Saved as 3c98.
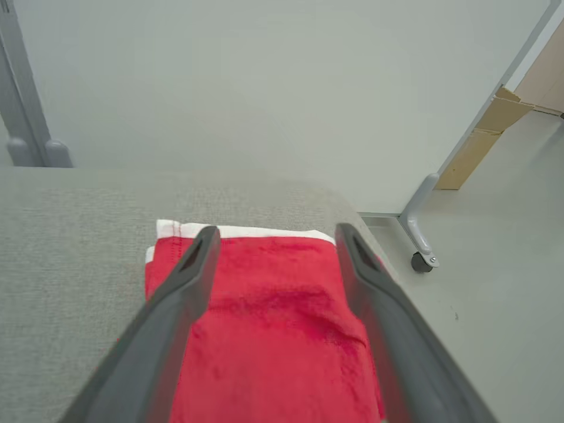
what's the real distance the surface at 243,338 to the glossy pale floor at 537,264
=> 1246 mm
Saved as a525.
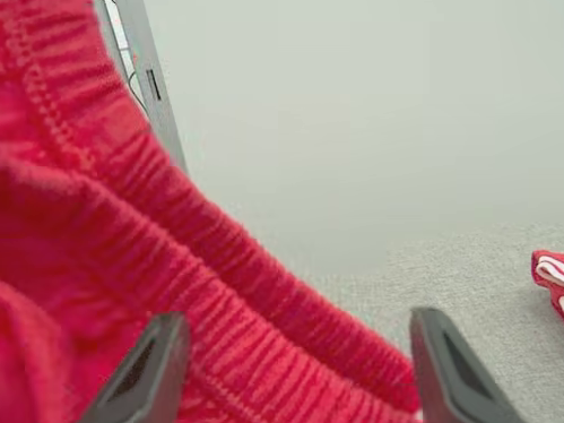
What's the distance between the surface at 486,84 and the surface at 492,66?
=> 20 mm
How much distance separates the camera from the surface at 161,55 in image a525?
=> 686 mm
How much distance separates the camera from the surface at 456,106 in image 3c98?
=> 757 mm
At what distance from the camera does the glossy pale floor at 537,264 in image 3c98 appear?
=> 1035 mm
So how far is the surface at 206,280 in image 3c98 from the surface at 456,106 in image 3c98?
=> 868 mm
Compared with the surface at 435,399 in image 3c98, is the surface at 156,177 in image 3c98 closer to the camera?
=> No
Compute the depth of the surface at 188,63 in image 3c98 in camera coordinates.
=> 533 mm
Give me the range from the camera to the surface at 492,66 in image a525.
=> 691 mm
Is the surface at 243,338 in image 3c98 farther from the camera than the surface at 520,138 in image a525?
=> No
